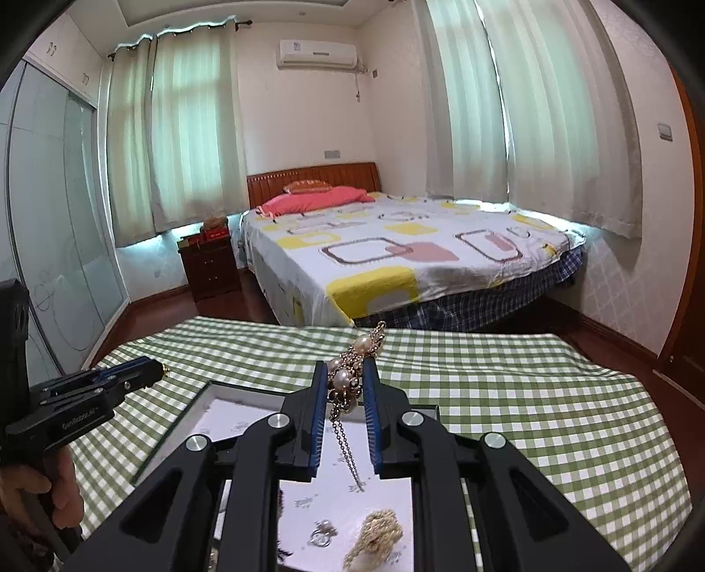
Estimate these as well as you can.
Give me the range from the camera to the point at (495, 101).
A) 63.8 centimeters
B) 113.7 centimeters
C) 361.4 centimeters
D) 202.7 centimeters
B)
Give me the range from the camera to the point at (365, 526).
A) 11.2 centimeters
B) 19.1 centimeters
B)
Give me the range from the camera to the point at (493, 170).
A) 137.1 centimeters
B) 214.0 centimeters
A)
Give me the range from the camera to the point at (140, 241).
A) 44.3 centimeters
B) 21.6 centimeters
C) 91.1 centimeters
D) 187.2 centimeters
D)
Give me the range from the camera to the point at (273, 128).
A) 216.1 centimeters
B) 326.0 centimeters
A)
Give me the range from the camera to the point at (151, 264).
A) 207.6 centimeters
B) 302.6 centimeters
A)
